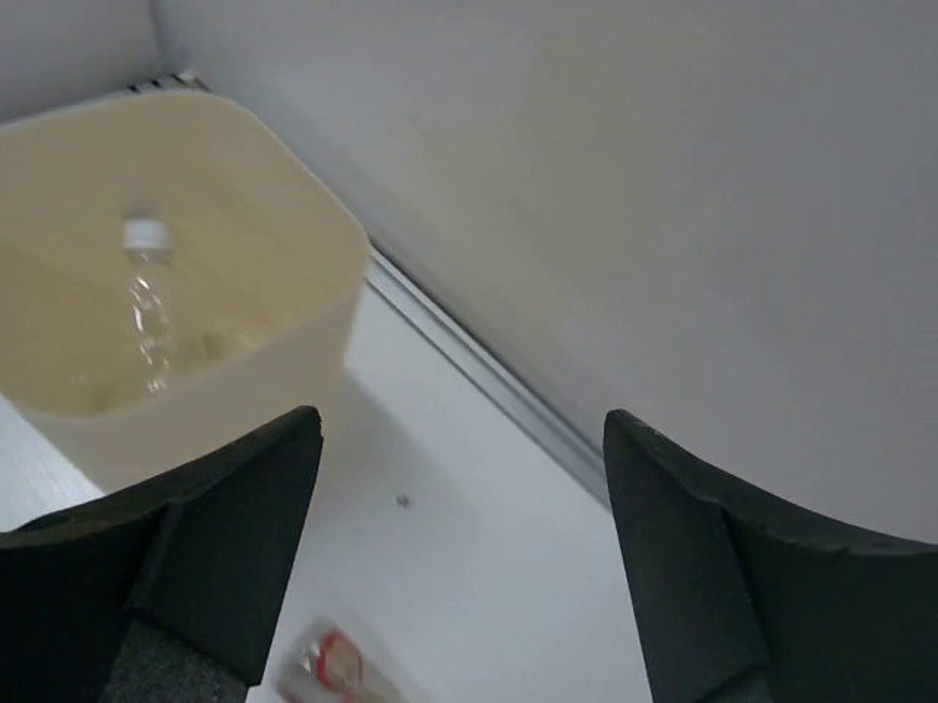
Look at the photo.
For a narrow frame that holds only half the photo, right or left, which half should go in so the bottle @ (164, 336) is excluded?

right

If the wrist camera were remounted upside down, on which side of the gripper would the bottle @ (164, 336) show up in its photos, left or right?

right

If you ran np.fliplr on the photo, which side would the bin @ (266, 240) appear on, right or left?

right

